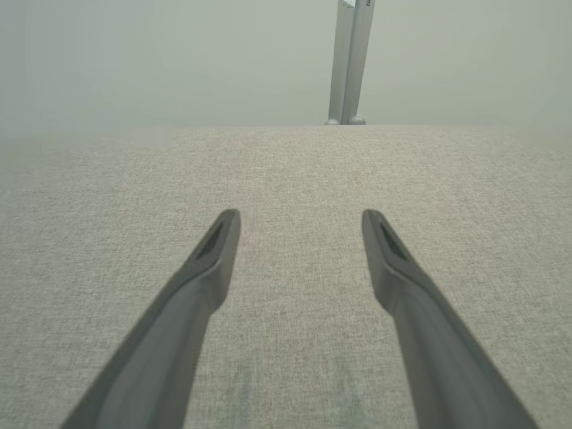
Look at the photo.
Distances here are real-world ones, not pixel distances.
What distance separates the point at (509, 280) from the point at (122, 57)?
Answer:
about 70 cm
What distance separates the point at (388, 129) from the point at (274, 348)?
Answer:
about 32 cm
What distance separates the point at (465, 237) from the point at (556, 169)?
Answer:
about 17 cm
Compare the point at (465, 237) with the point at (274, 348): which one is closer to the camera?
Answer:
the point at (274, 348)
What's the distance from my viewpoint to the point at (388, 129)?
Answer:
about 38 cm
